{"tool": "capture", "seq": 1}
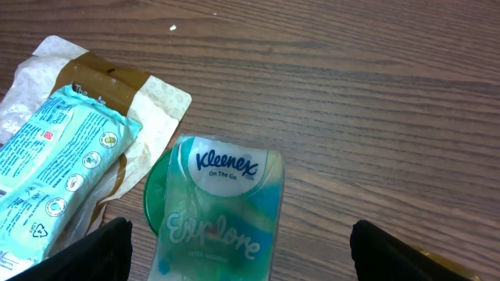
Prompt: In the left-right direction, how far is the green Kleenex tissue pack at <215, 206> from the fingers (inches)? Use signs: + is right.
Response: -0.6

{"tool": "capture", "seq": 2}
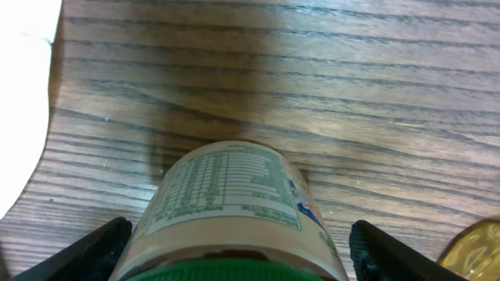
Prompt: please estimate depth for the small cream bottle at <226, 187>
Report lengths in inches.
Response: 2.9

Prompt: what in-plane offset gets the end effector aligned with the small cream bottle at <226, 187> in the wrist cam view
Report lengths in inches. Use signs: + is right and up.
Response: (-0.2, 1.1)

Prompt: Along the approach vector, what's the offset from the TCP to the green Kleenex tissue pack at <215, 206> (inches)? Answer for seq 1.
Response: 0.7

